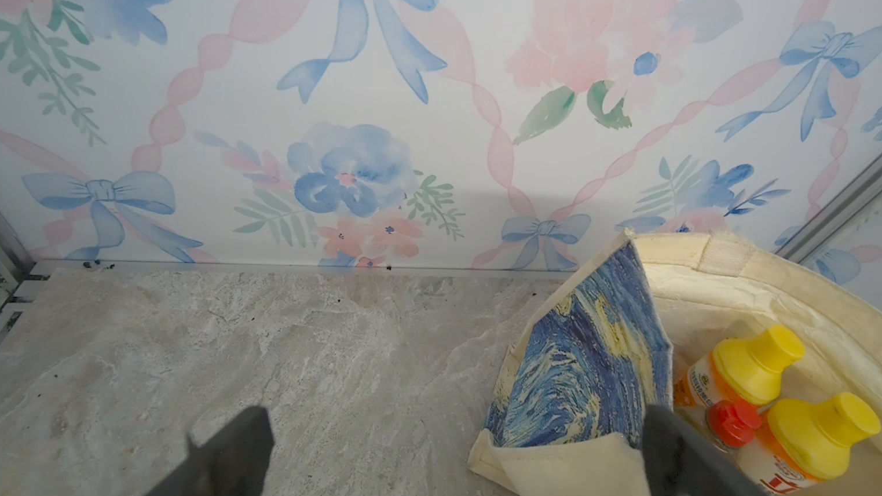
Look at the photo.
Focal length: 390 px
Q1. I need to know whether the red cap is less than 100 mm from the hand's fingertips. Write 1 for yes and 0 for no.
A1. 0

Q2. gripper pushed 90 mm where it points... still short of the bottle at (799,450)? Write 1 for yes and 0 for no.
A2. 1

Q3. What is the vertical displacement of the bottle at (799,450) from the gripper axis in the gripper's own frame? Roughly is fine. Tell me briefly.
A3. Offset is 211 mm down.

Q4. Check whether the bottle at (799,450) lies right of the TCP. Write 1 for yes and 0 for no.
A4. 1

